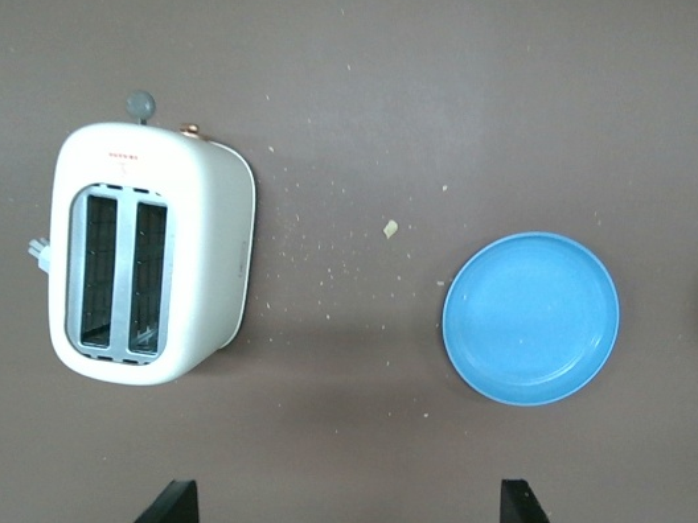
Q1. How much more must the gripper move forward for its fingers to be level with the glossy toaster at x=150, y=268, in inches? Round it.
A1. 12in

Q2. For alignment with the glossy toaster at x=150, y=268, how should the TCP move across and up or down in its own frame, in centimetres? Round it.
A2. left by 20cm, then up by 6cm

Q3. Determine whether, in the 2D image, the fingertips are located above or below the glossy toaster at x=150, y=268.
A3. below

